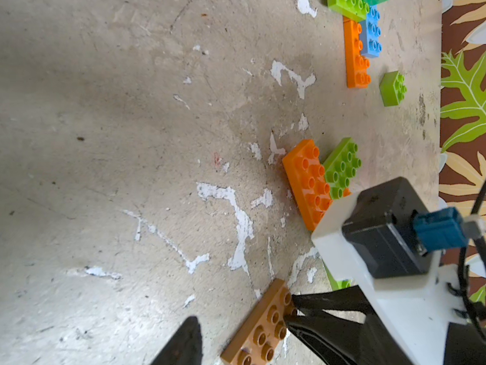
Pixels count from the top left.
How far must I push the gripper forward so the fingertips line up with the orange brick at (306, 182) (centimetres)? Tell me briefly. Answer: Estimated 13.0 centimeters.
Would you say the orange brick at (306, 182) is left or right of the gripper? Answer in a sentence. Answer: I'm going with right.
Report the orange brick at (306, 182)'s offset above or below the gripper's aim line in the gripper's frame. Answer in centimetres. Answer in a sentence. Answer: Move the gripper 2.1 centimeters down.
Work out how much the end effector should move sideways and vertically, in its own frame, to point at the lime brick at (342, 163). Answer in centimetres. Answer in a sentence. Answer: It's 5.3 centimeters to the right and 2.8 centimeters down in the gripper's frame.
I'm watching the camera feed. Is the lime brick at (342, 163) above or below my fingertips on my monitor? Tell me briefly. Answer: In the image, the lime brick at (342, 163) is above the fingertips.
